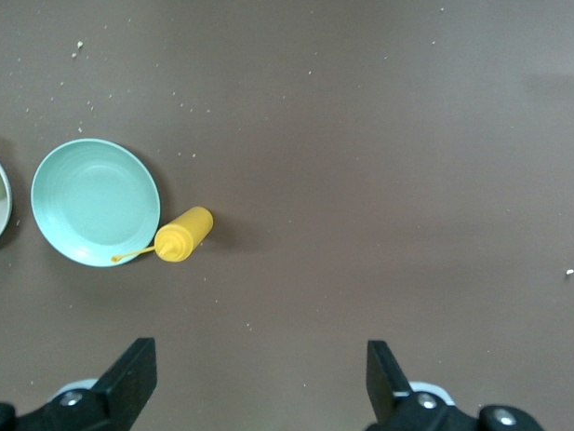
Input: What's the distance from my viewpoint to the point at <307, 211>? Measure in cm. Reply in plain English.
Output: The z-distance from the camera to the point at <307, 211> is 57.5 centimetres.
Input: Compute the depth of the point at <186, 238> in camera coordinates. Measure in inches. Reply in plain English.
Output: The camera sees the point at <186, 238> at a depth of 17.3 inches.
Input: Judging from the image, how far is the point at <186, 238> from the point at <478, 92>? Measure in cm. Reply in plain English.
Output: distance from the point at <186, 238> to the point at <478, 92> is roughly 47.5 centimetres
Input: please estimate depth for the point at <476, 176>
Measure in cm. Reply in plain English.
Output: Seen from the camera, the point at <476, 176> lies at a depth of 56.3 centimetres.
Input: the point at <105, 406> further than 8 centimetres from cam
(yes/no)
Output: yes
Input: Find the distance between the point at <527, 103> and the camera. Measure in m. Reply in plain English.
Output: Seen from the camera, the point at <527, 103> lies at a depth of 0.541 metres.
